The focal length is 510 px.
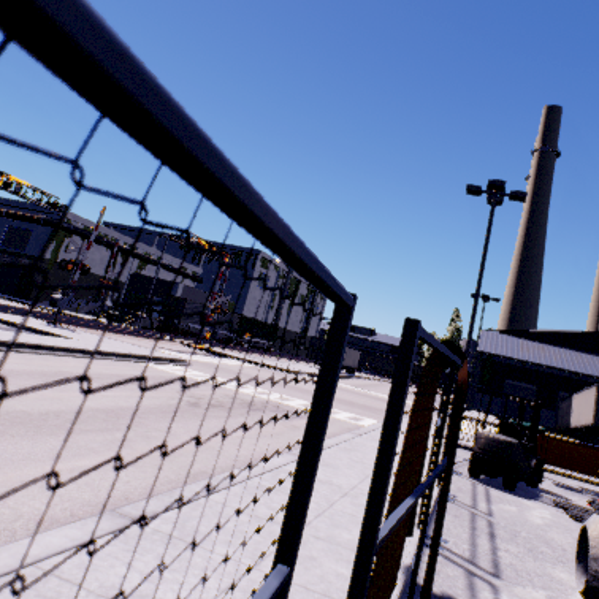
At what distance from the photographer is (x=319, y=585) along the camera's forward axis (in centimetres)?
481

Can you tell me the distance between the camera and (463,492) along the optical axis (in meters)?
11.0

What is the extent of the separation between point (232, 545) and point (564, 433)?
153 ft

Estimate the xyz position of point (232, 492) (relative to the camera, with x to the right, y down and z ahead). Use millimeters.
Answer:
(-825, 2438, 6968)

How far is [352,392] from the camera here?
1502 inches

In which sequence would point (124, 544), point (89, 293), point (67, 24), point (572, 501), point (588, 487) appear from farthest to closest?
point (89, 293) > point (588, 487) > point (572, 501) > point (124, 544) > point (67, 24)

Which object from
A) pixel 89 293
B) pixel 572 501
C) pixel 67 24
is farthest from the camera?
pixel 89 293

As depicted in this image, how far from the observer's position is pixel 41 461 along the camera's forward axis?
7.41m

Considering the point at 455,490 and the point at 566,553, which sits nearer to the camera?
the point at 566,553

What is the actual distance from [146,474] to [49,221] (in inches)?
2260

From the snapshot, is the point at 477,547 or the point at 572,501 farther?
the point at 572,501

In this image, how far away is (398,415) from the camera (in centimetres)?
157

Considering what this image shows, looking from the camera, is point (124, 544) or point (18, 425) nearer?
point (124, 544)

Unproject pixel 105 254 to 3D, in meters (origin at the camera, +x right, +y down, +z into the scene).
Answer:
(-24.58, -6.17, 67.65)

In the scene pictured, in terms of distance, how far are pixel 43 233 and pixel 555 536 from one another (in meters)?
62.2

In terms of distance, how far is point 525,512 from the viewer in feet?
33.9

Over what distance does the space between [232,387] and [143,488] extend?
590 inches

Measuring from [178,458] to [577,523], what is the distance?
8028mm

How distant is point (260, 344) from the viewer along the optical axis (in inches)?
2895

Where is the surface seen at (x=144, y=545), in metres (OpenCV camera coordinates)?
(-1.32, 2.13, 4.88)

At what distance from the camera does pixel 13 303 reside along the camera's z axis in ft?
168

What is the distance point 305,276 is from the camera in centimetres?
95

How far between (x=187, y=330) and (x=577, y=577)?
51.7m
